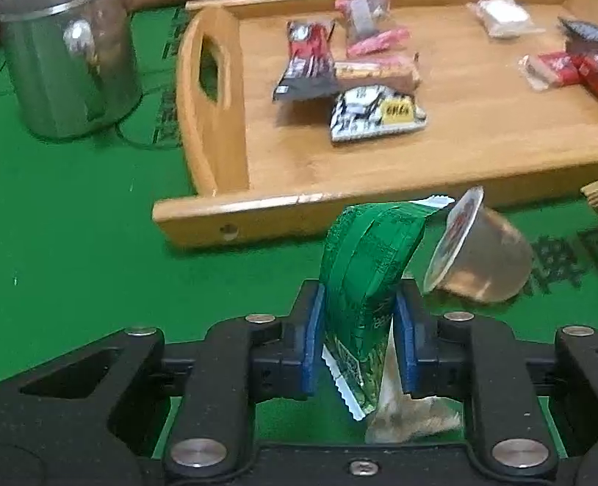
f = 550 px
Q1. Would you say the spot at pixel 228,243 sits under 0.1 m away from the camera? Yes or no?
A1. No.

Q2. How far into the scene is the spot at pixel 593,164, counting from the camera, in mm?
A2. About 244 mm.

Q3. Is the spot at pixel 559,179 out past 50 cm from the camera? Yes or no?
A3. No.

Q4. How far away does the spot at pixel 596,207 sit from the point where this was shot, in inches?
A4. About 8.3 in.

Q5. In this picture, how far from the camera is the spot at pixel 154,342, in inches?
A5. About 3.9 in.

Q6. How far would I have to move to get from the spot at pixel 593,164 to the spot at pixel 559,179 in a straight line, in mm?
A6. About 20 mm.

